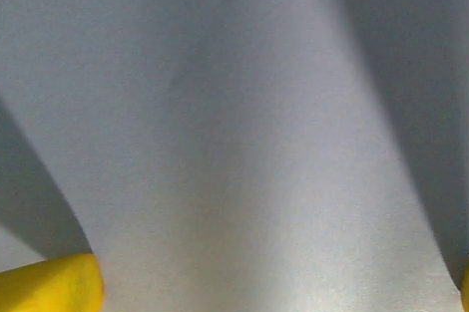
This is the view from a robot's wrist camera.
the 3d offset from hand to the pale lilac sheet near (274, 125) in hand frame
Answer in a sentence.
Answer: It's 1mm to the left, 36mm up and 10mm forward.
